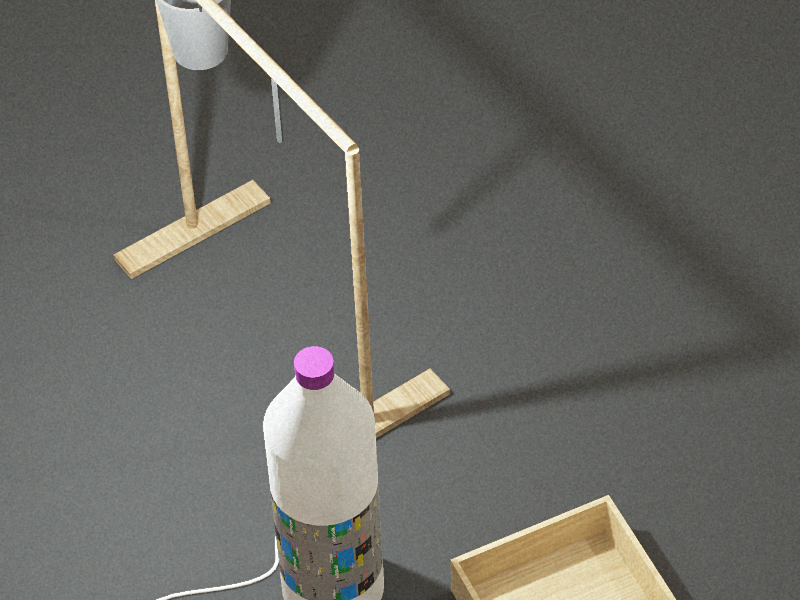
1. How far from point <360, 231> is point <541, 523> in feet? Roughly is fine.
Roughly 1 foot
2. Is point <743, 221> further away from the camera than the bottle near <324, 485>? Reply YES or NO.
YES
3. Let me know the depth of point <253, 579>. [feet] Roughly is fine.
Roughly 7 feet
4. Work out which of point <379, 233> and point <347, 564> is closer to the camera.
Point <347, 564>
